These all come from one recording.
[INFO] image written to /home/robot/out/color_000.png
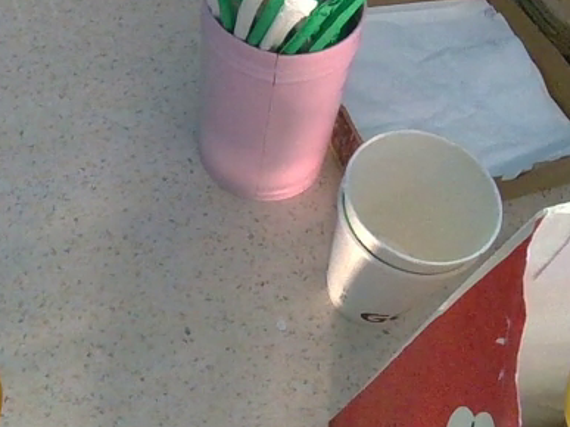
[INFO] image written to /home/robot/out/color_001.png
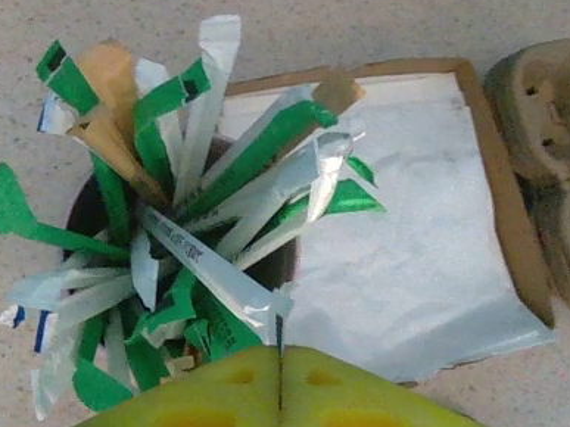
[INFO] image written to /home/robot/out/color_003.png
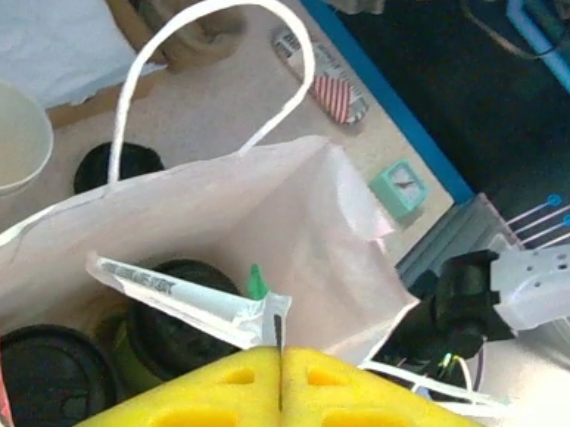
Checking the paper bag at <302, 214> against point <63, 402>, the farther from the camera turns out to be the paper bag at <302, 214>.
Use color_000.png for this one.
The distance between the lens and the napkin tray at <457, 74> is 50.4 centimetres.
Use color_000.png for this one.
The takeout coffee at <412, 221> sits 38.9 centimetres from the camera.
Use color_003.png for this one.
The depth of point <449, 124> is 87.1 centimetres.
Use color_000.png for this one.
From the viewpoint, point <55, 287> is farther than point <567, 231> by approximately 22.8 centimetres.
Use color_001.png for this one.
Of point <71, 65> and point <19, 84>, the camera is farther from point <19, 84>.
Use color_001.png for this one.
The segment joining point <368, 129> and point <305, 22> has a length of 11.0 centimetres.
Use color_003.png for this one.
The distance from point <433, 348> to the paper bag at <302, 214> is 30.6 centimetres.
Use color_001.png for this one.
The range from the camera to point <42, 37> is 39.2 centimetres.
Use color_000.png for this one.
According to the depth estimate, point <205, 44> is 34.9 centimetres from the camera.
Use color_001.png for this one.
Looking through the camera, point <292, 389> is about 7.7 centimetres away.
